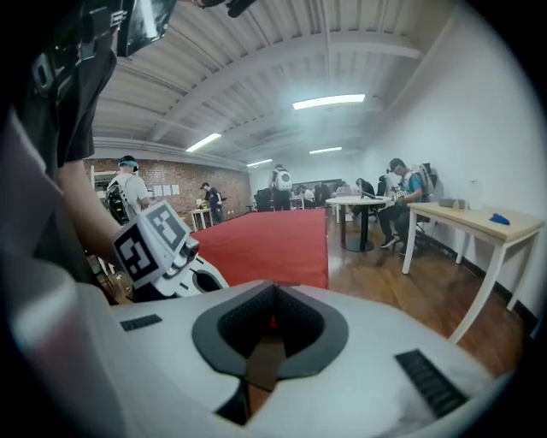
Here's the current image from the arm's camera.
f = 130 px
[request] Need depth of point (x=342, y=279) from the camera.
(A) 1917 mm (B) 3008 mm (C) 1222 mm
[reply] (C) 1222 mm
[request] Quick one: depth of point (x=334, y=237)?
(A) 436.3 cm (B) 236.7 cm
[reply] (B) 236.7 cm
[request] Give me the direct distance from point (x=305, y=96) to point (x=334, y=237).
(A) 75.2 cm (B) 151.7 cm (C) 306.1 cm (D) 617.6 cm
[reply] (C) 306.1 cm
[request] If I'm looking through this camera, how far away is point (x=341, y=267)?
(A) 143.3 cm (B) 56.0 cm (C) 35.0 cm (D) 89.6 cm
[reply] (A) 143.3 cm
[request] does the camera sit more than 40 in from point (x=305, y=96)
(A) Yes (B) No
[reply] (A) Yes
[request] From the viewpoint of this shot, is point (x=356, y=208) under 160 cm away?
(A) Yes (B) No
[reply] (B) No
